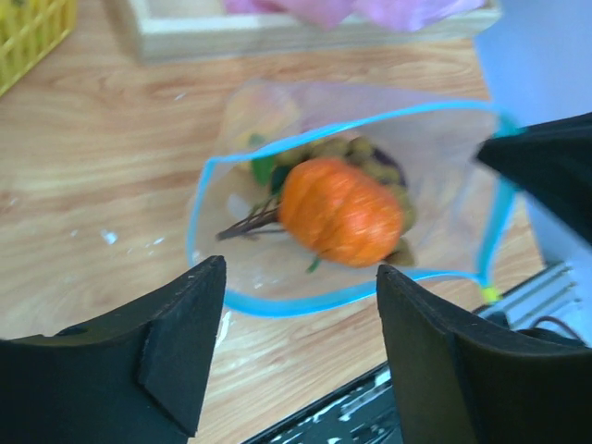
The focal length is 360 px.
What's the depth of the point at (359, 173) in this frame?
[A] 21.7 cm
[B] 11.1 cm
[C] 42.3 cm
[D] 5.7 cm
A
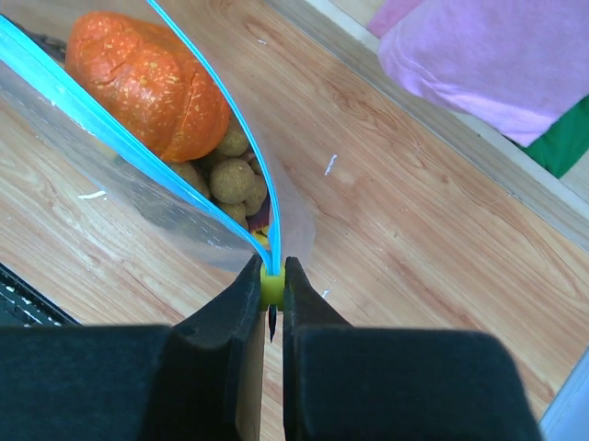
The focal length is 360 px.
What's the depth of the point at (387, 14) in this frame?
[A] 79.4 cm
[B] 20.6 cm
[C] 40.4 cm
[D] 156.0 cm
C
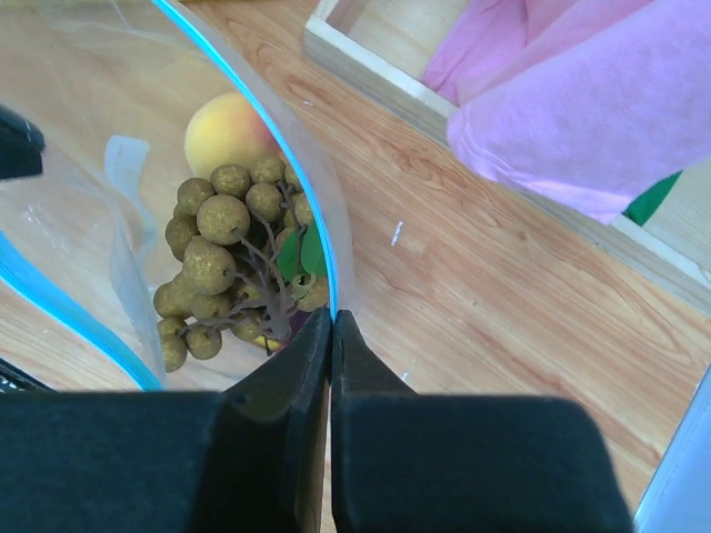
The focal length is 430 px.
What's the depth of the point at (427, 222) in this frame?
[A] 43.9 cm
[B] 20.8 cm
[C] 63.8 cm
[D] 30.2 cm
A
